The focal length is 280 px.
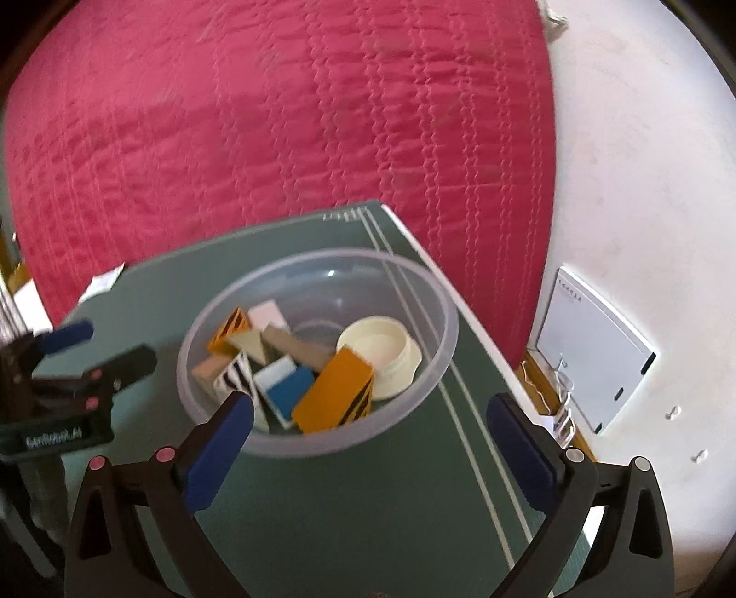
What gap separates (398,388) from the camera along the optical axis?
180 mm

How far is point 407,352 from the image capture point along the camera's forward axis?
189 millimetres

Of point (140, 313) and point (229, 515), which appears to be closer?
point (229, 515)

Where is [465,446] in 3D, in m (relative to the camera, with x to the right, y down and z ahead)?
(0.059, 0.082, 0.152)

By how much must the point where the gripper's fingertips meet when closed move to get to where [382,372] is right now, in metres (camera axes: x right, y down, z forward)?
(0.007, 0.001, 0.044)

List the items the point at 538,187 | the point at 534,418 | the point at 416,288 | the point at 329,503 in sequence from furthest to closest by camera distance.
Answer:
the point at 538,187 > the point at 416,288 > the point at 534,418 > the point at 329,503

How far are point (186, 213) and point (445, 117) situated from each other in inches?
23.35

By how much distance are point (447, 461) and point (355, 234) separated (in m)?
0.353

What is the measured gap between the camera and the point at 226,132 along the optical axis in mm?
430

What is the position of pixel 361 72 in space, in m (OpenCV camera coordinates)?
(-0.015, -0.469, 0.410)

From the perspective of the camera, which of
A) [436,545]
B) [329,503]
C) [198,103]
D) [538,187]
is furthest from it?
[538,187]

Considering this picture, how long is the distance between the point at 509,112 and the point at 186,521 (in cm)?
76.3

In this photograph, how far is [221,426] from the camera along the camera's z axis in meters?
0.077

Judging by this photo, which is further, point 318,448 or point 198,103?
point 198,103

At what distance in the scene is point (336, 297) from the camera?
28.4cm

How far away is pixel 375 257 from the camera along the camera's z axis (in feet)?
0.922

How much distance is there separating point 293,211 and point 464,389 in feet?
1.658

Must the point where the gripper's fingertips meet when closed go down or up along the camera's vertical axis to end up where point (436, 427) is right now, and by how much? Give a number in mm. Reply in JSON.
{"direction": "down", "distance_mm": 37}

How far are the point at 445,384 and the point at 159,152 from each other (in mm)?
675

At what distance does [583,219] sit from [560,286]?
0.225 metres

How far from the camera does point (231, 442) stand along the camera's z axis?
0.081 metres

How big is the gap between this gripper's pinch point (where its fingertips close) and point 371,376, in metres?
0.029

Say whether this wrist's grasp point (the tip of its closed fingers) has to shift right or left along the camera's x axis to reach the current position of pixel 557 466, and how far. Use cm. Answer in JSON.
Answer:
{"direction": "right", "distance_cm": 5.2}

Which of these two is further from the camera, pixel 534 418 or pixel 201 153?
pixel 201 153

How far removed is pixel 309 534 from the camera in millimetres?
117

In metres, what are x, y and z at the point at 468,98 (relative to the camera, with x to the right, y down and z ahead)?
(0.215, -0.461, 0.456)

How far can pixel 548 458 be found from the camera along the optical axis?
62 mm
